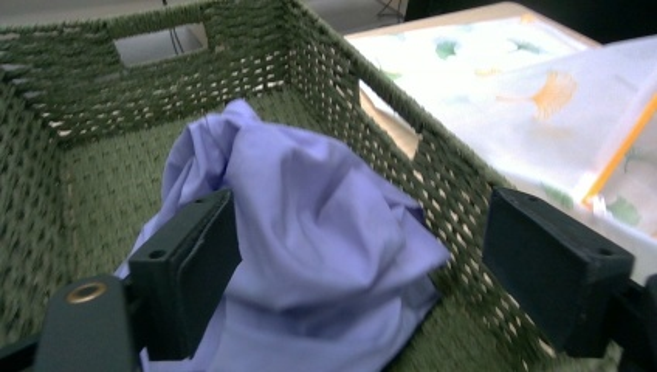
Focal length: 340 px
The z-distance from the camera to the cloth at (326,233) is 18.2 centimeters.
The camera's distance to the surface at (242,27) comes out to 33.8 centimeters.
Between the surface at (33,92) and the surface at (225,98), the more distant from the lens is the surface at (225,98).
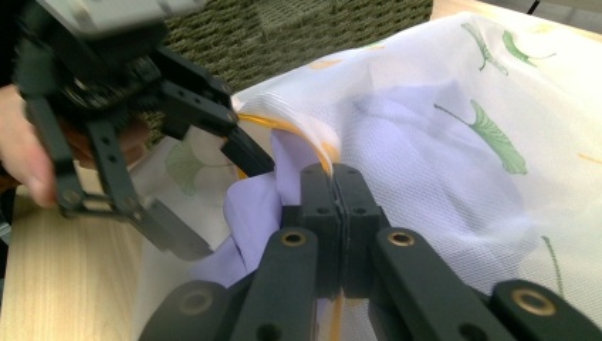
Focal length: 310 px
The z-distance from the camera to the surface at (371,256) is 7.9 centimeters.
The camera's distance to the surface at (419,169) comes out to 16.3 centimeters.
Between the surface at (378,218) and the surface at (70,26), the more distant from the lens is the surface at (70,26).
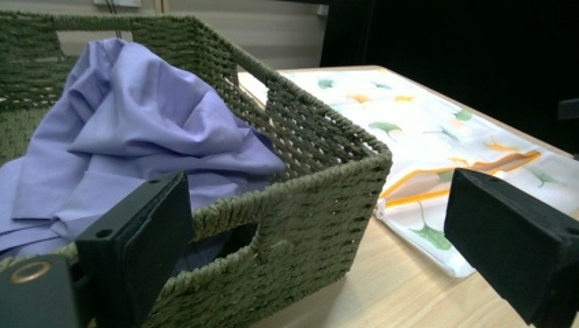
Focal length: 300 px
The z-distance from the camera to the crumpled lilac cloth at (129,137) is 17.2 centimeters.
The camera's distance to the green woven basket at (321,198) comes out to 16.0 centimeters.
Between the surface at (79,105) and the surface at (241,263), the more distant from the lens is the surface at (79,105).
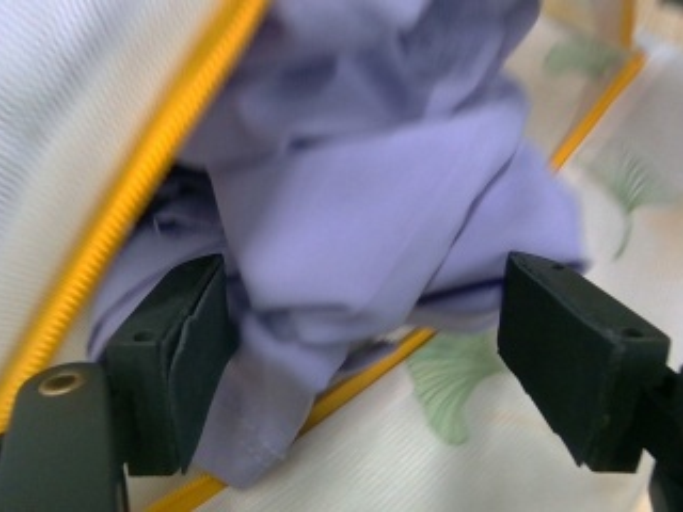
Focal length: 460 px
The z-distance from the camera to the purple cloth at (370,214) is 7.9 centimeters.
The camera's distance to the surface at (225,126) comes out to 7.6 centimeters.
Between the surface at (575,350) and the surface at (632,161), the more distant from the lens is the surface at (632,161).
